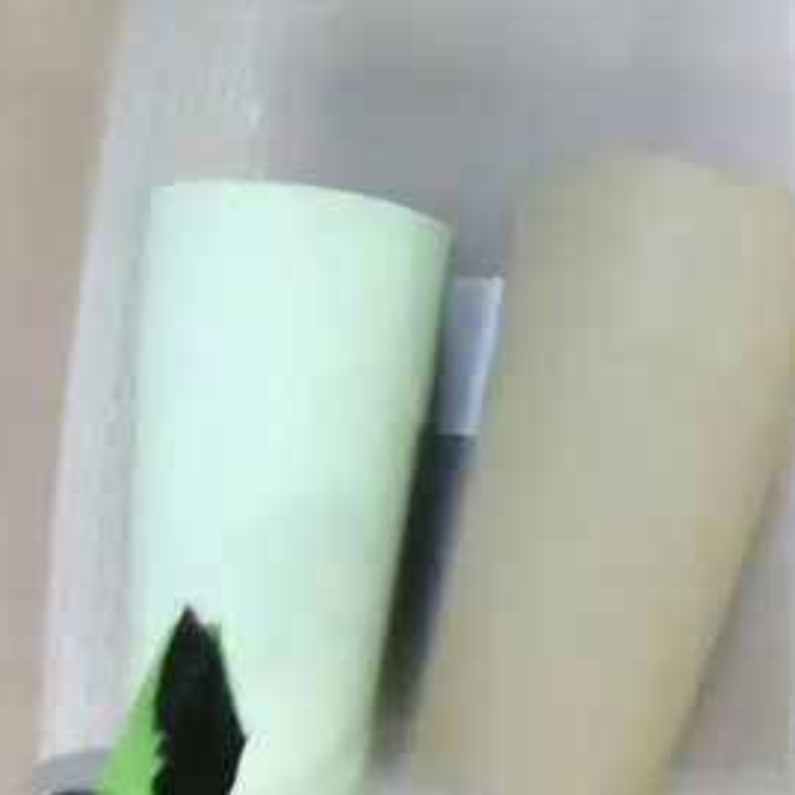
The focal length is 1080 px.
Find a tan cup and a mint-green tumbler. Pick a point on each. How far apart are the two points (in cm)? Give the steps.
Tan cup: at (672, 282), depth ≈ 23.2 cm
Mint-green tumbler: at (291, 297), depth ≈ 24.4 cm
Gap in the image plane ≈ 8.6 cm
Depth gap = 24.4 − 23.2 = 1.2 cm
Total distance = √(gap in the image plane² + depth gap²) = √(8.6² + 1.2²) = 8.7 cm
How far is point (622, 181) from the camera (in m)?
0.237
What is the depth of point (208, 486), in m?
0.247
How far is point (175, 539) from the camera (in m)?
0.250
